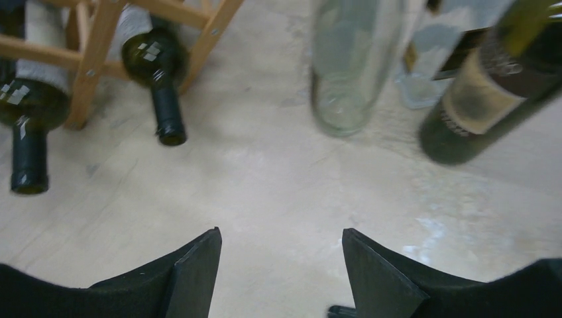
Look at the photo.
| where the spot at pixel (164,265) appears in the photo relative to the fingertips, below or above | below |
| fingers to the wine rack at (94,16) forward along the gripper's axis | 22 centimeters |
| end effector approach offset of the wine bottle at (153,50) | 23 centimeters |
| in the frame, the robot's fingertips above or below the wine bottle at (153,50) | below |
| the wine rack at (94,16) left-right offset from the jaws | 18 centimeters left |
